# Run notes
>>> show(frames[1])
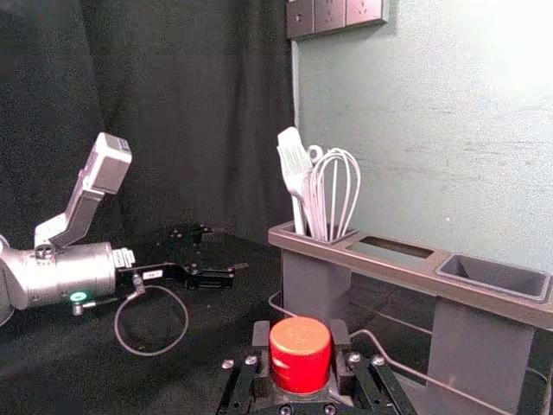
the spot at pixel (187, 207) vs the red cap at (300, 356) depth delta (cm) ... 75.9
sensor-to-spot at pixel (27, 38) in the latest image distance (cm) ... 61.0
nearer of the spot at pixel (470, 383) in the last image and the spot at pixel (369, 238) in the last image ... spot at pixel (470, 383) in the last image
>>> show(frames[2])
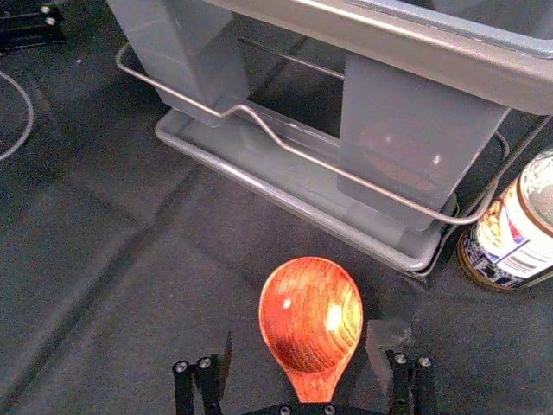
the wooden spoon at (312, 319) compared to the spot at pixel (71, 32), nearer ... wooden spoon at (312, 319)
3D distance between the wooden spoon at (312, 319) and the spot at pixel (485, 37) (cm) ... 16.2
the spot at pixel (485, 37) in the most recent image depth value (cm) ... 9.0
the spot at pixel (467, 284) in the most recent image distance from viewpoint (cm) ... 21.6
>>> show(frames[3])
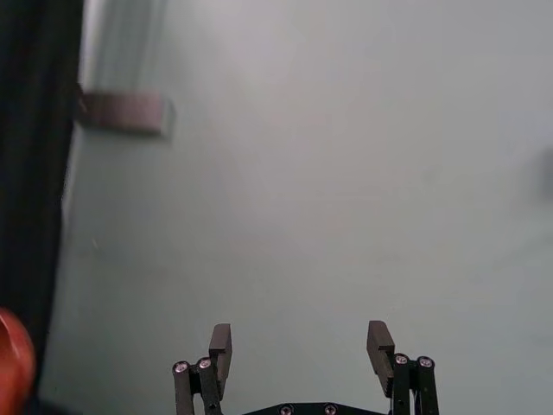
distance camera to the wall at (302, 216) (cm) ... 71.3
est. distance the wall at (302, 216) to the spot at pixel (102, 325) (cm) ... 56.6
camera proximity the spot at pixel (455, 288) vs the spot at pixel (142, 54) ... spot at pixel (455, 288)
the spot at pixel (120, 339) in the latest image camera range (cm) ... 81.4
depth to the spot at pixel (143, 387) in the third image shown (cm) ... 78.8
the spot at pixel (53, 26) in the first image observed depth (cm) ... 63.0
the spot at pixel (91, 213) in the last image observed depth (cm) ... 86.3
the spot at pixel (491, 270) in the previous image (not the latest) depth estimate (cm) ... 18.9
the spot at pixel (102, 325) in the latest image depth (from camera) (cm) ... 83.0
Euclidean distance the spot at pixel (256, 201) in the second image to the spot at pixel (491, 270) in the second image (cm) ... 15.8
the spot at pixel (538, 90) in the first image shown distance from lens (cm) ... 62.4
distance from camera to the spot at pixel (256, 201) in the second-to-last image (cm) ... 25.9
